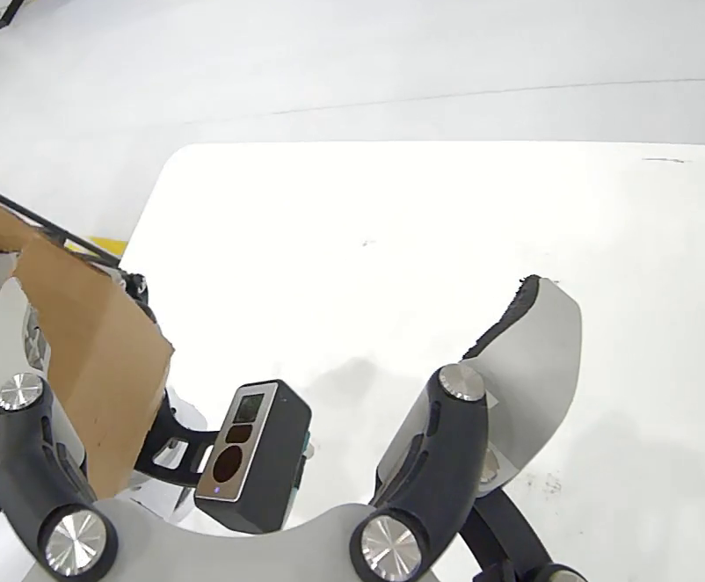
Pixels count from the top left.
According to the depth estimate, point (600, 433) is 15 inches from the camera.
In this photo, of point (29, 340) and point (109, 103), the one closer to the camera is point (29, 340).
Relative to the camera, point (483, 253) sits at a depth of 18 inches.
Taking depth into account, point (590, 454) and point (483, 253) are 7 inches apart.
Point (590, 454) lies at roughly 15 inches from the camera.
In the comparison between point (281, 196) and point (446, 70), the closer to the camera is point (281, 196).
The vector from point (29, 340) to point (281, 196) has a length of 19 inches.
